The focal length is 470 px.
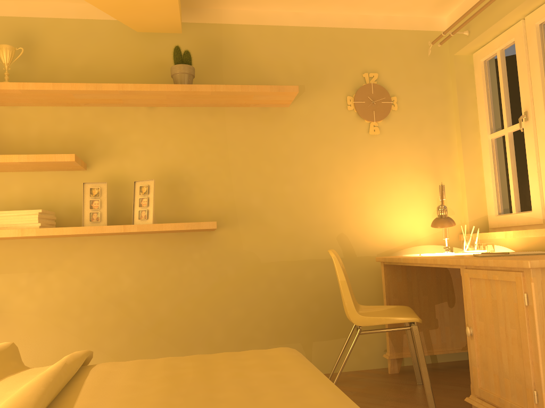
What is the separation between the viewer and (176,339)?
9.37 ft

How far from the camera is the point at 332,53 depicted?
10.6 ft

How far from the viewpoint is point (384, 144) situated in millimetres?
3218

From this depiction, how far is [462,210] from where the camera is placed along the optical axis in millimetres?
3267

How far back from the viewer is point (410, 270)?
9.77 ft

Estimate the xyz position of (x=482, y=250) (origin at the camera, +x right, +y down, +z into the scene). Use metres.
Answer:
(1.26, 0.28, 2.83)

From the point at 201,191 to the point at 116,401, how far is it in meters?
1.84

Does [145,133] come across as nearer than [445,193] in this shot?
Yes

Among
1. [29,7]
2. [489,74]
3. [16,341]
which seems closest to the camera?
[16,341]

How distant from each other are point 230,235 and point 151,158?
69cm

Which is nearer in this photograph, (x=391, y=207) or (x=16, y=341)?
(x=16, y=341)

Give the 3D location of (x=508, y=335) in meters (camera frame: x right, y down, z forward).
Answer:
(0.90, 0.50, 1.80)

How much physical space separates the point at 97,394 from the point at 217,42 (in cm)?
239

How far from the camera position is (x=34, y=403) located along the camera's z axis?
3.46 feet

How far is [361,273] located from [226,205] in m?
0.99

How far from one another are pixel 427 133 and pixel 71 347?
8.75ft

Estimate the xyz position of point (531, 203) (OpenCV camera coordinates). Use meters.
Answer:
(1.53, 0.00, 2.79)

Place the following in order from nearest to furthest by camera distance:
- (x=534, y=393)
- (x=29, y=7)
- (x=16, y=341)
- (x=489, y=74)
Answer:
(x=534, y=393), (x=16, y=341), (x=29, y=7), (x=489, y=74)

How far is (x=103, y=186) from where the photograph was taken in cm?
274

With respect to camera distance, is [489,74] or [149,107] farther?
[489,74]

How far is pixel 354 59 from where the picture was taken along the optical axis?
3.24 m

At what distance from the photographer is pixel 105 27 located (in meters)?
2.98

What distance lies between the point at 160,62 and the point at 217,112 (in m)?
0.48
